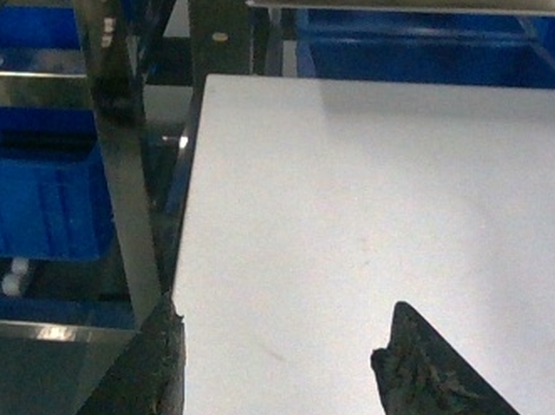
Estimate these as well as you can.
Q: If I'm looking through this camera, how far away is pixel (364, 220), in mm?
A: 385 millimetres
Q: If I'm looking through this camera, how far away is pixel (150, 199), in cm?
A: 69.7 centimetres
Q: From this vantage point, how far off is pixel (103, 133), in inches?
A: 23.9 inches
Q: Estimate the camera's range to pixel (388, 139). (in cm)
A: 43.3 centimetres
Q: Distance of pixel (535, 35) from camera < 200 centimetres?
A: yes
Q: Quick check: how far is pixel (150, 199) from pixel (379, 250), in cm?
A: 37.7 centimetres
